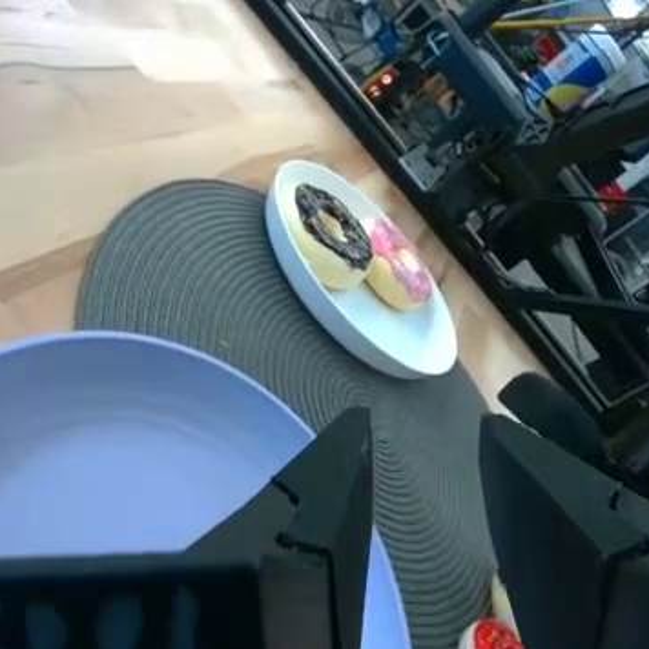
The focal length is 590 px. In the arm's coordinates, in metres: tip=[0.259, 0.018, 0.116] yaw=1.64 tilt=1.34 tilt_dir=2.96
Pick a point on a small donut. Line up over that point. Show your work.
Small donut: pixel (329, 234)
Going straight down, the gripper lands at: (98, 639)
Error right in the picture: about 0.053 m
Error up in the picture: about 0.284 m
Picture right, in the arm's axes = (cos(yaw), sin(yaw)) = (cos(1.64), sin(1.64)) = (-0.069, 0.998)
Picture up, in the arm's axes = (-sin(yaw), cos(yaw)) = (-0.998, -0.069)
Move = error right * picture right + error up * picture up = 0.053 * (-0.069, 0.998) + 0.284 * (-0.998, -0.069) = (-0.287, 0.033) m
Goal = tip + move = (0.259, 0.018) + (-0.287, 0.033) = (-0.028, 0.051) m
Length of the move = sqrt((-0.287)^2 + 0.033^2) = 0.289 m
Lined up already (within 0.02 m)? 0.289 >= 0.02, so no
